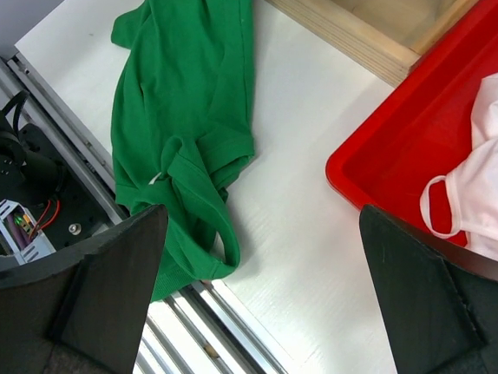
1. If the white garment at (493, 189) were pushed to the green garment at (185, 88), would it move closer to the viewer or farther from the viewer?
farther
2. Hey, if someone wanted to slide the green garment at (185, 88) so it lines up with the gripper, would they push it right or left in the photo?
right
3. From the camera's view, to reach the green garment at (185, 88), which way must the white garment at (493, 189) travel horizontally?
left
